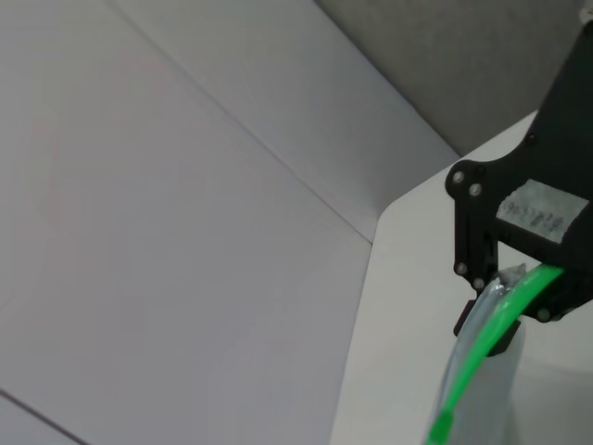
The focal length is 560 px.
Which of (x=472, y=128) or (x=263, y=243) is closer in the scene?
(x=263, y=243)

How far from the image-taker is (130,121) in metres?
0.513

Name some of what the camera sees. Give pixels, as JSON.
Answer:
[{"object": "zipper", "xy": [462, 379]}]

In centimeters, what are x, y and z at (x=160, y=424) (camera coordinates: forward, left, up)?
(42.8, 9.7, -15.0)

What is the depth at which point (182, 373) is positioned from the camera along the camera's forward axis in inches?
17.92

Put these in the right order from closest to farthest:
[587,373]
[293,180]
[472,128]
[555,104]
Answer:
1. [555,104]
2. [587,373]
3. [293,180]
4. [472,128]

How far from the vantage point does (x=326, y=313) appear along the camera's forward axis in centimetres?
58.3

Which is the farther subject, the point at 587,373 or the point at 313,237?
the point at 313,237

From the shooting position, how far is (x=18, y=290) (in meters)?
0.398

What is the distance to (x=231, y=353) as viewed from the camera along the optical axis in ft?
1.611

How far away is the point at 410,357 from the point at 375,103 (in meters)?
0.425

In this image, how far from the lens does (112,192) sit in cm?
47.4

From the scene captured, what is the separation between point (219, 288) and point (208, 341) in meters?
0.050

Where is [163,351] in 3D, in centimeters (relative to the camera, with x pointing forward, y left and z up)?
(45.1, 10.1, -10.1)

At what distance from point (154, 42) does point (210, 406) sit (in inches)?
13.98

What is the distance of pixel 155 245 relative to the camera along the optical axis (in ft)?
1.580

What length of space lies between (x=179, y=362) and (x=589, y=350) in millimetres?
294

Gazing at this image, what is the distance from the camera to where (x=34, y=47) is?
479 mm
